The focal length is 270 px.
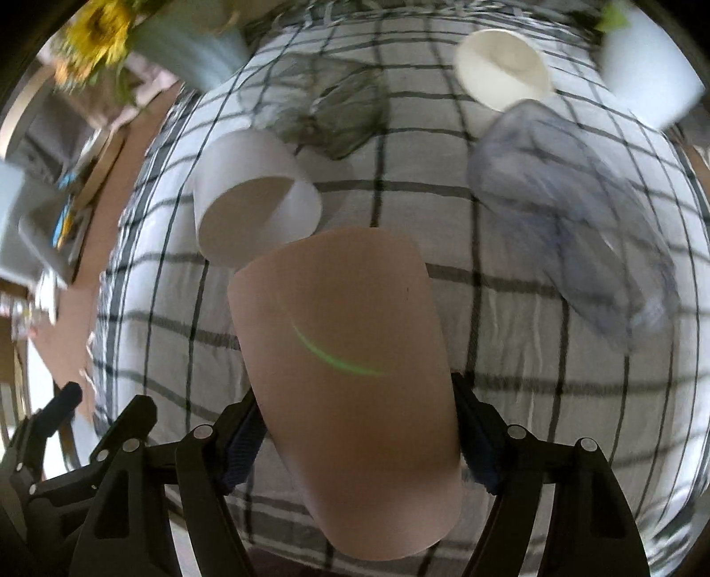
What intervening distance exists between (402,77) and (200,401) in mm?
301

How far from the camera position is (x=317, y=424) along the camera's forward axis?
0.068 metres

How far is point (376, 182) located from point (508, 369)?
0.132 meters

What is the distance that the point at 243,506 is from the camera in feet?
0.446

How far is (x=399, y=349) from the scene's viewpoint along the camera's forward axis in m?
0.070

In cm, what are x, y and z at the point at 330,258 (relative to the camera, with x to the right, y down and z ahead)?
(-0.7, -1.2, 6.7)

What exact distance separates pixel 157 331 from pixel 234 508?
14.7 centimetres

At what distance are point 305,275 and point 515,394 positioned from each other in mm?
121

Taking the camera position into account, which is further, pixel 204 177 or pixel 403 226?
pixel 403 226

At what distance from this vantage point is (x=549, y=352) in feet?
0.391

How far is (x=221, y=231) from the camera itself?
0.119 meters

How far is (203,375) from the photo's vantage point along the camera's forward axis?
158mm

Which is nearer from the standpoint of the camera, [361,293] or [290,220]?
[361,293]

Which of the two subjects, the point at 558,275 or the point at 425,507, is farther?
the point at 558,275

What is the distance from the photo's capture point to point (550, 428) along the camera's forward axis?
0.111m

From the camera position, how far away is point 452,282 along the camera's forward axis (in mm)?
137

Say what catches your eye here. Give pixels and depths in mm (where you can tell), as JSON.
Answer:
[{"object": "pink cup", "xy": [351, 377], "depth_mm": 67}, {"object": "grey glass", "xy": [333, 111]}, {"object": "clear tumbler", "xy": [572, 213]}, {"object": "white cup", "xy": [253, 203], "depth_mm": 115}, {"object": "paper cup", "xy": [501, 66]}]

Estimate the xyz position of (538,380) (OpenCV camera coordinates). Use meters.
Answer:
(0.095, 0.040, 0.118)
